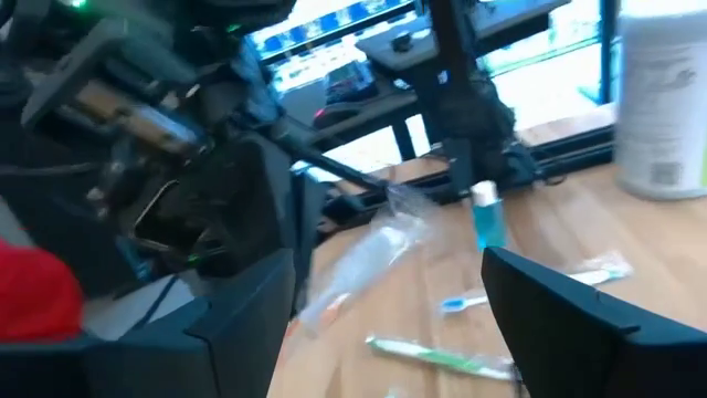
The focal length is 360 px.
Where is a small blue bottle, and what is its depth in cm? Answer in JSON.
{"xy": [487, 208], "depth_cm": 42.1}
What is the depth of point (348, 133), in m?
0.86
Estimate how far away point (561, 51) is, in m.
2.98
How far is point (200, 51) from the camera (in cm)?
21.5
